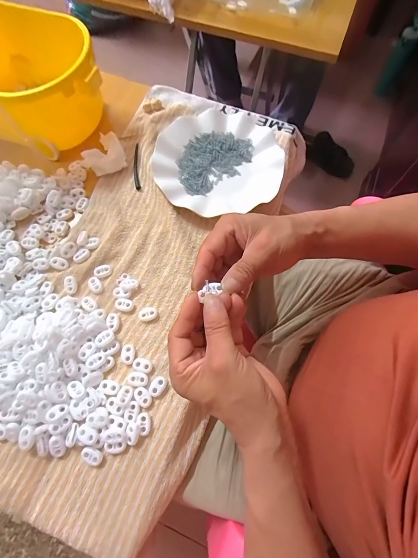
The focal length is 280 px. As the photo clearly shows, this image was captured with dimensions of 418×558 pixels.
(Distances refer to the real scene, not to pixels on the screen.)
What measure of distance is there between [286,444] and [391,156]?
3.271ft

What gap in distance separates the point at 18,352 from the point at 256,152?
1.329 feet

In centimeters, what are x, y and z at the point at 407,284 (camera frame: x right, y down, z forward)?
(27.6, 0.8, 39.5)

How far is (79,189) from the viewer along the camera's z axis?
1.320 ft

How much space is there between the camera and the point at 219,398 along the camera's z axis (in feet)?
0.71

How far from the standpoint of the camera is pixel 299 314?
0.42 m

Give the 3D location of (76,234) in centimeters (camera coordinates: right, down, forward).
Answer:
(-17.8, -5.9, 37.9)

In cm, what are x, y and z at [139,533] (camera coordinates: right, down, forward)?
(-6.8, 24.9, 26.4)

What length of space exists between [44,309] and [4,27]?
43.2 cm

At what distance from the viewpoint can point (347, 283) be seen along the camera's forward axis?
39.8 cm

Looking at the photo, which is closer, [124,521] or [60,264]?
[124,521]

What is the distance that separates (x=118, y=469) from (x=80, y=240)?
273 millimetres

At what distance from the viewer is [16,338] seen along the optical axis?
30.1 cm

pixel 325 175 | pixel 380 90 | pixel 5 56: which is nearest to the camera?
pixel 5 56

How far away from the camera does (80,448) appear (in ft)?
0.94

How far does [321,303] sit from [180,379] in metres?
0.26

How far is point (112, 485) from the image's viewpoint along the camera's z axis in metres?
0.28

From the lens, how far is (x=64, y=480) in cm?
27.7

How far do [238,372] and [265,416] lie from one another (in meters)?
0.04

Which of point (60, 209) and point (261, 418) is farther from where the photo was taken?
point (60, 209)

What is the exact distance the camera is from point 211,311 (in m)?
0.24

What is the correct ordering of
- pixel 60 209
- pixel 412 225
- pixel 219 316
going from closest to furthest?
pixel 219 316 → pixel 412 225 → pixel 60 209

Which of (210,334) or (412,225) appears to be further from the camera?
(412,225)
